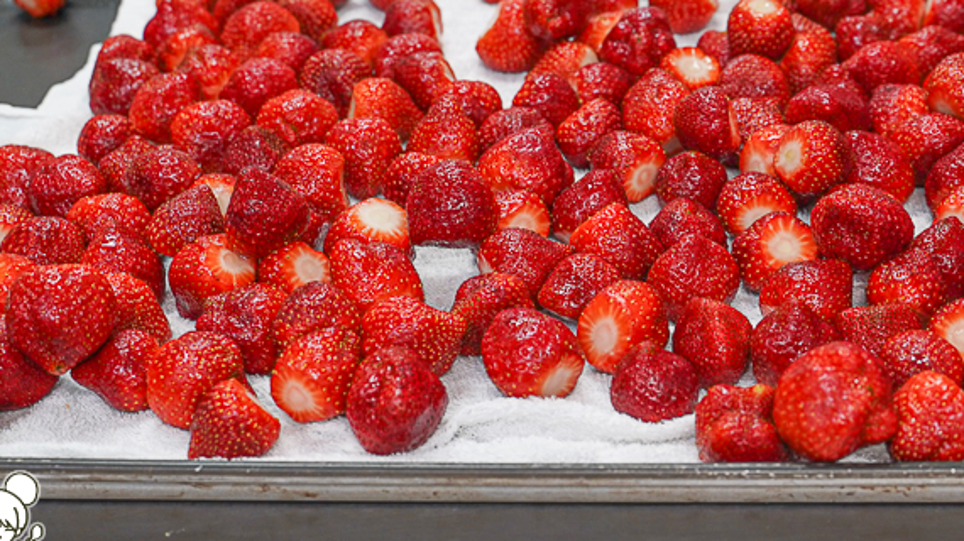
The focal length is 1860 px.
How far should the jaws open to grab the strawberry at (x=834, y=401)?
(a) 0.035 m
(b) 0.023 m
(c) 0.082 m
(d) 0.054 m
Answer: a
